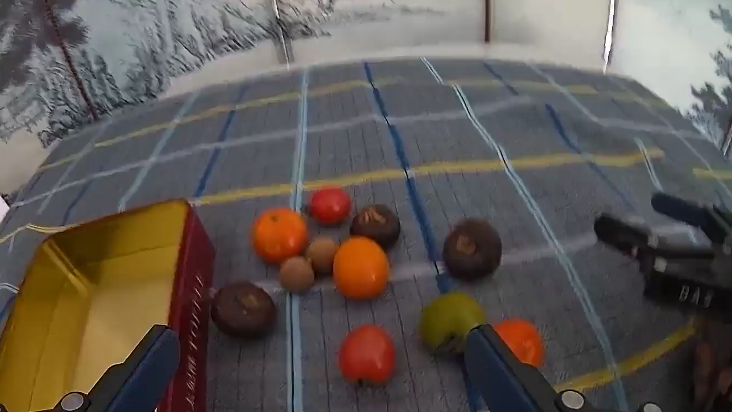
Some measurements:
If a robot sorting these two by position mixed up its rule and ordered them left-to-right instead of right-to-left, which comes first, the tomato at (519,333) or the small red fruit at (368,349)? Answer in JSON. Answer: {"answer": "the small red fruit"}
Project the centers of the small red fruit at (368,349) and the tomato at (519,333) onto the image's horizontal axis. Which end of the resulting interval, left or right, comes from the tomato at (519,333)? Answer in JSON. Answer: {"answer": "right"}
